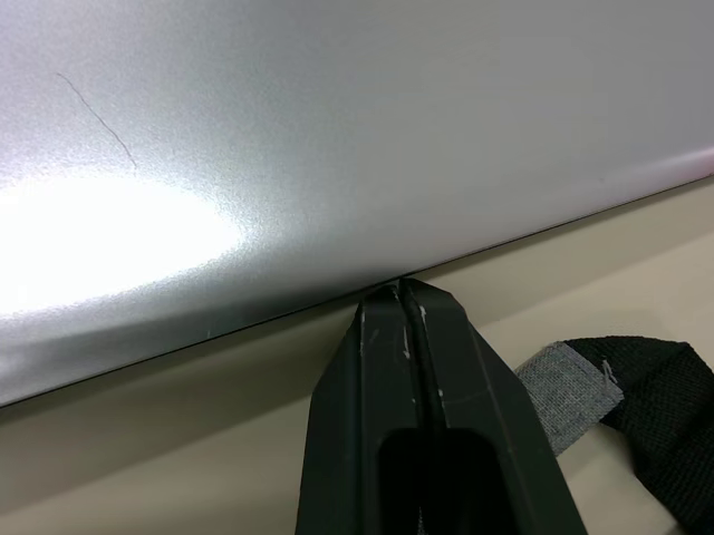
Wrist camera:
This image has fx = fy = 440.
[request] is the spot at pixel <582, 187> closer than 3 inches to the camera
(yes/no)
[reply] no
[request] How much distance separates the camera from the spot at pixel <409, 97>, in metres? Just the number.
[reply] 0.092
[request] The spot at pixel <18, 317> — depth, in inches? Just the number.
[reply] 2.8
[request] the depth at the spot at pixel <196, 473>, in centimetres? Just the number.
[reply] 8.4
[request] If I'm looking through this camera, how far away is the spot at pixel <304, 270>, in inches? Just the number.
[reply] 3.3
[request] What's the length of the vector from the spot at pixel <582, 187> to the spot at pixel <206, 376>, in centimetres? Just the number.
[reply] 10.1
